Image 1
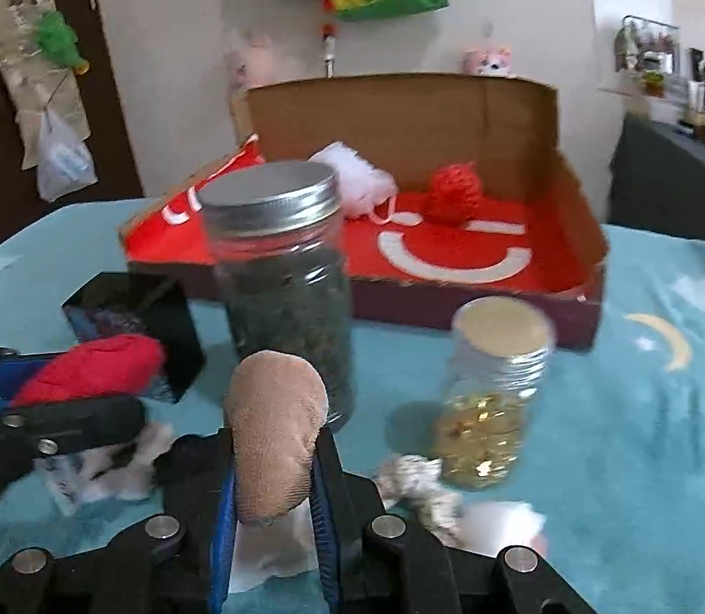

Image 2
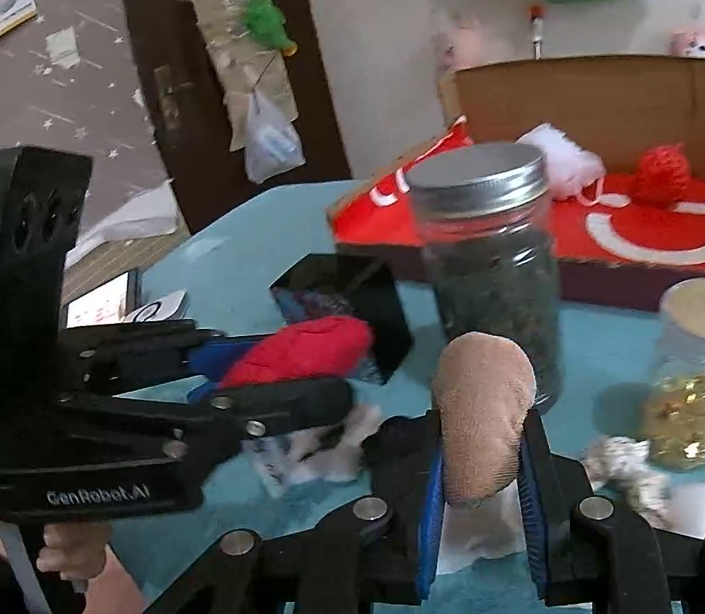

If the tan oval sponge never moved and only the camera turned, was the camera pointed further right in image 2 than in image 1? no
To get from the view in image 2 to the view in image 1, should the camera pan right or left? right
